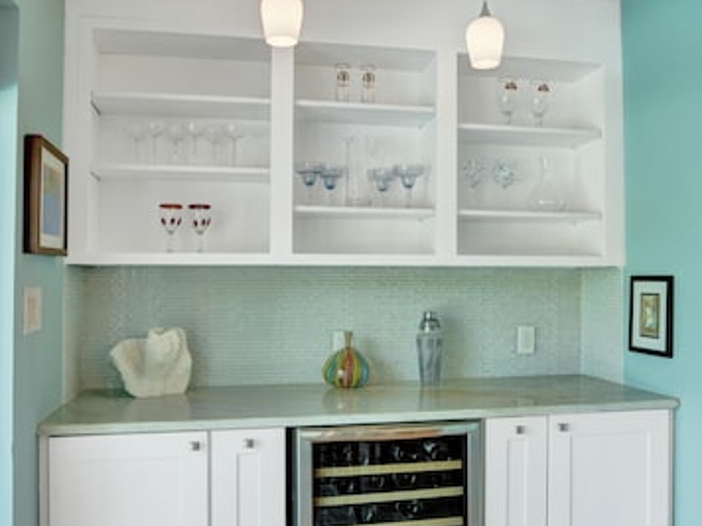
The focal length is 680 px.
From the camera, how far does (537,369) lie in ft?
9.58

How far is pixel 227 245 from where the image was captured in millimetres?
2667

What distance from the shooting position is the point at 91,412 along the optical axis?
215cm

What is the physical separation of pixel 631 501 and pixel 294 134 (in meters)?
1.82

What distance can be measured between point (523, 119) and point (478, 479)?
149cm

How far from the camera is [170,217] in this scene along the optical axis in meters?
2.54

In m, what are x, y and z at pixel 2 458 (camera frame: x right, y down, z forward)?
(-0.88, 0.50, 1.73)

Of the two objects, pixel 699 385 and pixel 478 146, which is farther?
pixel 478 146

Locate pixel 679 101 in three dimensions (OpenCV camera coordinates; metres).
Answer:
(1.14, -0.56, 2.35)

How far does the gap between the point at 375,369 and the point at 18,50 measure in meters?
1.68

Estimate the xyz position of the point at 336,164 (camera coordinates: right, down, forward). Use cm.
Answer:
(-6, -39, 275)

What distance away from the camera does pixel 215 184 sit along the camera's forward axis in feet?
8.74

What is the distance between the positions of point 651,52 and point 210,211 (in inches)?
68.9

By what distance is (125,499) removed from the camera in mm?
2004

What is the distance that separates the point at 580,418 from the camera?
2.28 metres

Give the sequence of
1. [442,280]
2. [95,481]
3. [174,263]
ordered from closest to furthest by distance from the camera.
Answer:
1. [95,481]
2. [174,263]
3. [442,280]

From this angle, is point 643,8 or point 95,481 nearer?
point 95,481

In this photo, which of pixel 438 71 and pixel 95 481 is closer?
pixel 95 481

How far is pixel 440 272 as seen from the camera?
2.85m

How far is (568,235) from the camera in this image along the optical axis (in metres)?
2.89

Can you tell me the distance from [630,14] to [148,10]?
179 centimetres

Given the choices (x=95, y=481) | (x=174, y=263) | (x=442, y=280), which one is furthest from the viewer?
(x=442, y=280)

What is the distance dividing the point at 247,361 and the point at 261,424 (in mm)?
635
